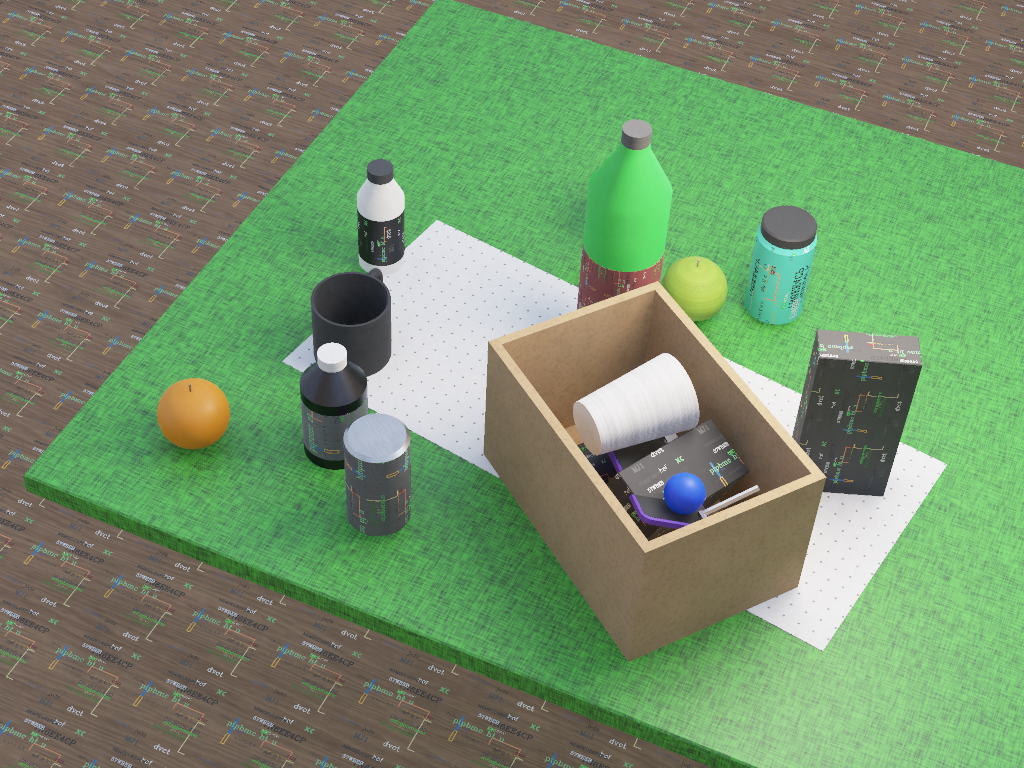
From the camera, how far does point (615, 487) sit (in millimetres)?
1695

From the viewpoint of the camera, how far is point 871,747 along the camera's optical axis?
5.396 ft

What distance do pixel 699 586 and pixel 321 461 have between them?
43.4 cm

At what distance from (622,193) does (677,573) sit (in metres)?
0.407

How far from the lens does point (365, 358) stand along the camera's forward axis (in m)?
1.927

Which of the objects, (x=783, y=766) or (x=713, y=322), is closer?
(x=783, y=766)

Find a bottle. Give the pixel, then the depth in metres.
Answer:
(625, 219), 1.803 metres

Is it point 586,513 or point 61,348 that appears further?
point 61,348

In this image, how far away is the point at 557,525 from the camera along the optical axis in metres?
1.749

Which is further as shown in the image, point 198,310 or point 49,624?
point 49,624

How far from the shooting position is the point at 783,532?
167.8cm

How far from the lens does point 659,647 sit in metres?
1.710

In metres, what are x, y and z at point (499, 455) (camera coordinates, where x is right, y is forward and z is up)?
(-0.013, 1.834, -0.075)

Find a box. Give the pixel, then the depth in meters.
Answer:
(857,407), 1.761 meters

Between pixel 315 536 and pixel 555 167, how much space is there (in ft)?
2.149

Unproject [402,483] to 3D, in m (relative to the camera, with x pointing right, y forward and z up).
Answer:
(-0.109, 1.748, -0.099)

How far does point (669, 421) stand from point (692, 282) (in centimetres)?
31.5

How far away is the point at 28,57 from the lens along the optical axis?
12.744 ft

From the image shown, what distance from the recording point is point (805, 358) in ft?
6.554
